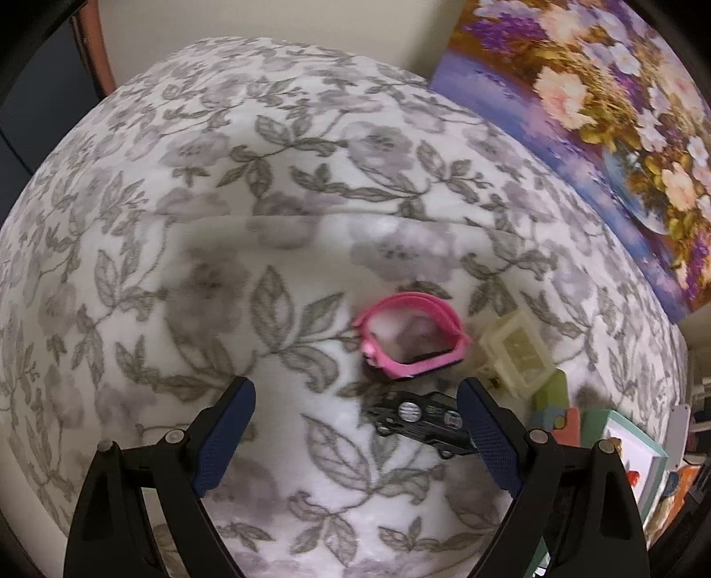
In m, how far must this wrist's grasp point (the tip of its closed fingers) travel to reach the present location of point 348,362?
0.03

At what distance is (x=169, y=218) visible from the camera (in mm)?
159

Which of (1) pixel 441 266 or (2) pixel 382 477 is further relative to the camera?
(1) pixel 441 266

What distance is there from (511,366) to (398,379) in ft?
0.23

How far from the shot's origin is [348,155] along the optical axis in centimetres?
20.2

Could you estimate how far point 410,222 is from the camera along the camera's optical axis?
0.17 meters

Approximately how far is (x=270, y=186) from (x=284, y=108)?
0.11 m

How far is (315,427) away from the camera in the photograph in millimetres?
143

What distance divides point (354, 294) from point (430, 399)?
78 millimetres

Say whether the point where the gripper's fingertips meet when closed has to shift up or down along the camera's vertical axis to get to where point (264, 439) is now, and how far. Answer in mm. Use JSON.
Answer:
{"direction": "down", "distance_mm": 42}

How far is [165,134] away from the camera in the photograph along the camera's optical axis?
19.0 cm

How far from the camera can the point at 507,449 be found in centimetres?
6.6

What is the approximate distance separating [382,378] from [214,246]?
0.449ft

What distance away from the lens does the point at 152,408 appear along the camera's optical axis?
0.13 metres

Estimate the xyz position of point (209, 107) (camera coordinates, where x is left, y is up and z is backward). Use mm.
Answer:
(157, 215, -207)

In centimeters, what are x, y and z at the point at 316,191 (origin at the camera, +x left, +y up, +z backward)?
(2.8, 8.4, -18.7)

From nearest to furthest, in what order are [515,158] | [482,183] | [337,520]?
[337,520], [482,183], [515,158]

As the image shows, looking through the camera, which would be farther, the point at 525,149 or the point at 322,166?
the point at 525,149

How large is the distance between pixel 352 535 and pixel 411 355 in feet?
0.40

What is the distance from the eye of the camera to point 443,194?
7.97 inches

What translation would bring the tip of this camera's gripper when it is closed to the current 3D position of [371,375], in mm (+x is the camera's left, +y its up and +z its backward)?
(-10, -6, -25)

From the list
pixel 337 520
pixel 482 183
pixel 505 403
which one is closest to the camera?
pixel 337 520

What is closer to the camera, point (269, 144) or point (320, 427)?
point (320, 427)

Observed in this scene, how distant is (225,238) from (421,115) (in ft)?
0.77

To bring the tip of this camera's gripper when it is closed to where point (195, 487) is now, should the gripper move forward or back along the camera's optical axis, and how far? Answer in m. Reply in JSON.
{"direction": "back", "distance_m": 0.078}

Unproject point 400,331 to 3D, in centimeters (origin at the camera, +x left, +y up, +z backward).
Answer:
(-2.8, -1.6, -16.6)

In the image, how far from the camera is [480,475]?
14.4 centimetres
